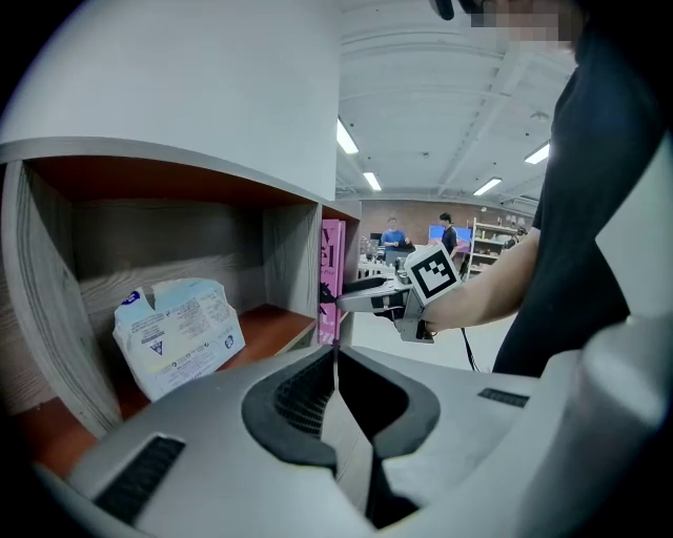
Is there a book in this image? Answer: yes
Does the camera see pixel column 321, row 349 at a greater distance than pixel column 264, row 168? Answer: no
